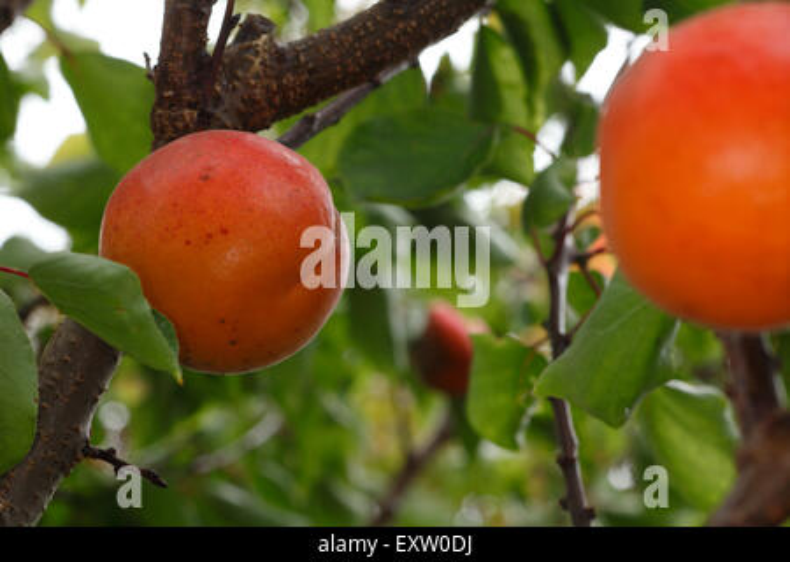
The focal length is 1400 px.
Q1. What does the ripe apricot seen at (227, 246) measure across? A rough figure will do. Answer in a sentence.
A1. That'd be about 5cm.

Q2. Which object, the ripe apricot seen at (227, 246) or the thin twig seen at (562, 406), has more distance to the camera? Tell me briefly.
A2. Probably the thin twig.

